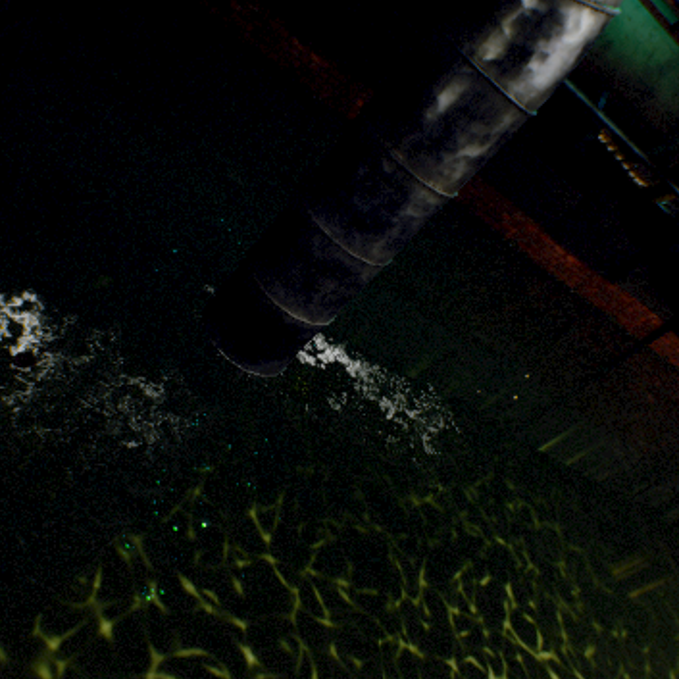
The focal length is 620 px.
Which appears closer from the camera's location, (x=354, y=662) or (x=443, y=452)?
(x=354, y=662)

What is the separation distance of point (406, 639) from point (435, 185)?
7.62 metres

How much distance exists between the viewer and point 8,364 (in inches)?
277

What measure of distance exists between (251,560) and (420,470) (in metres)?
4.09

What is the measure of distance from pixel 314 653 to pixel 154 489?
4.42 metres

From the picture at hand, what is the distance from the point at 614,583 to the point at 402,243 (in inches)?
504

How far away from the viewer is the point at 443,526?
10.7 metres

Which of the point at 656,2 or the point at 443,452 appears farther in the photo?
the point at 443,452

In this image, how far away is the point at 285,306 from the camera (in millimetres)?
3331

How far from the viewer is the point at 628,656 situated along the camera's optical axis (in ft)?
40.4

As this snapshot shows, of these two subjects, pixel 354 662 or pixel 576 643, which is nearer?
pixel 354 662

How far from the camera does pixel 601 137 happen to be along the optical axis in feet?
50.8

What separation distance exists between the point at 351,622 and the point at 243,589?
5.28 ft

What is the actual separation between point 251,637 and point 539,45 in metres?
6.97

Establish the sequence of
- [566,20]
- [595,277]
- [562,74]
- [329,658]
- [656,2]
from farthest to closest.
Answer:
[595,277] > [329,658] > [656,2] > [562,74] > [566,20]

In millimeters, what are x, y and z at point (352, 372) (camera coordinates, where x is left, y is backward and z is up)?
(-206, -10853, -586)

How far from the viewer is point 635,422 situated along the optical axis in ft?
41.6

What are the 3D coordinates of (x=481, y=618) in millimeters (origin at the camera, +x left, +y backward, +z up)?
(-2314, -10229, -4605)

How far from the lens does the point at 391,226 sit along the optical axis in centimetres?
304

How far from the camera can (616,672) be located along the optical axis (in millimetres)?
11780

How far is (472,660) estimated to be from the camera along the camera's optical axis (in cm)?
948

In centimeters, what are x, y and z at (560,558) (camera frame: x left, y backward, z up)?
(-438, -1248, -439)

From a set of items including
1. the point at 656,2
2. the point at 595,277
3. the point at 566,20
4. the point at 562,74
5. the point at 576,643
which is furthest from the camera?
the point at 576,643
